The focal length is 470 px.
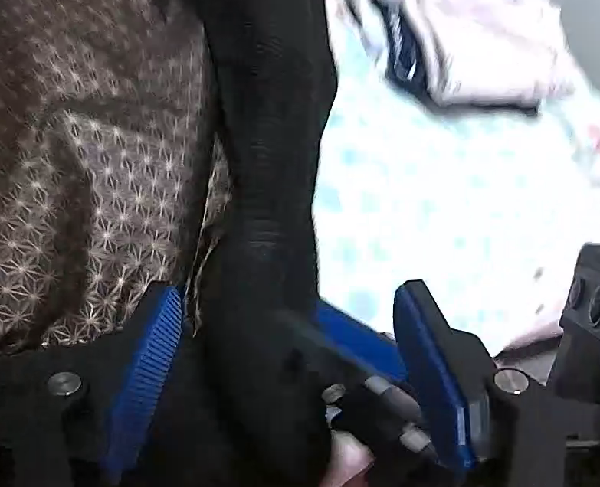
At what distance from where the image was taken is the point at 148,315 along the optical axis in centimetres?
9.9

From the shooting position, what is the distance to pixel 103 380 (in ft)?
0.256

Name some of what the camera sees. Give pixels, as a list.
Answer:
- jacket (263, 90)
- bed (449, 188)

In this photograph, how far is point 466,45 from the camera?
40.9 centimetres

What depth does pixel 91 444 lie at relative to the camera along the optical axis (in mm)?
65

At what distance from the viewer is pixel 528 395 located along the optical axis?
0.077 m

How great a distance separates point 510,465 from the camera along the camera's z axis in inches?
2.44

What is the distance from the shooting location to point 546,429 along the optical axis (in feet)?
0.227

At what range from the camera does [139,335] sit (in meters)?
0.092
